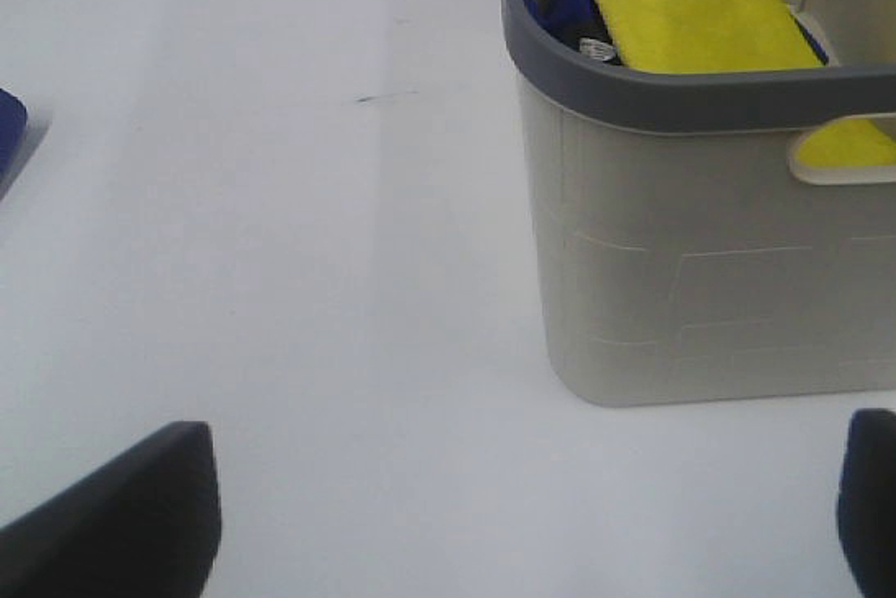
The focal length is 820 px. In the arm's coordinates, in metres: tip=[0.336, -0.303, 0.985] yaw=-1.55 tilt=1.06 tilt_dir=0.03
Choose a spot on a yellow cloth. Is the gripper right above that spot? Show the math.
Yellow cloth: at (708, 22)
Going straight down, the gripper lands: below the picture
Error right in the picture ≈ 0.113 m
Error up in the picture ≈ 0.359 m
Picture right, in the arm's axes = (cos(yaw), sin(yaw)) = (cos(-1.55), sin(-1.55)) = (0.021, -1.000)
Picture up, in the arm's axes = (-sin(yaw), cos(yaw)) = (1.000, 0.021)
Move = error right × picture right + error up × picture up = 0.113 × (0.021, -1.000) + 0.359 × (1.000, 0.021) = (0.361, -0.105) m
New position = tip + move = (0.336, -0.303) + (0.361, -0.105) = (0.697, -0.408) m
Distance to move = √(0.361² + (-0.105)²) = 0.376 m
Lined up (within 0.02 m)? 0.376 ≥ 0.02, so no
